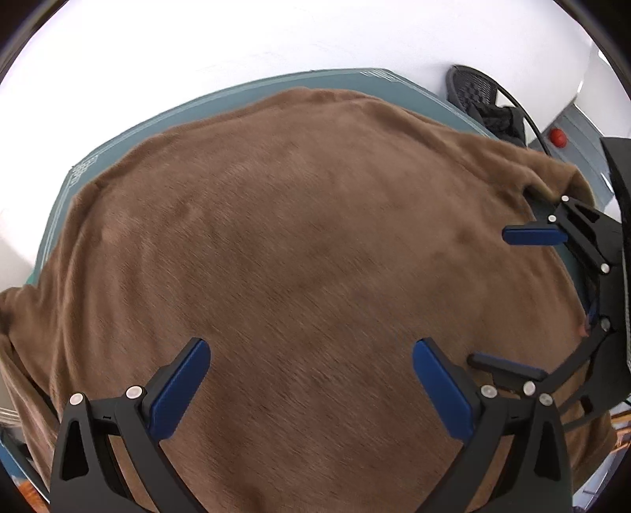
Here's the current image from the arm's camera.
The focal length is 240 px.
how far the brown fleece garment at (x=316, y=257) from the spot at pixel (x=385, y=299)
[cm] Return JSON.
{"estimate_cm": 5.4}
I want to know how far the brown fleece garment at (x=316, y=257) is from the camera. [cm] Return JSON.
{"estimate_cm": 16.5}
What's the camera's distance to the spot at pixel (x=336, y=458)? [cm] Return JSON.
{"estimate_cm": 10.3}
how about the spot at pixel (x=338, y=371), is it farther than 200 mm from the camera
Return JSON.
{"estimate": false}
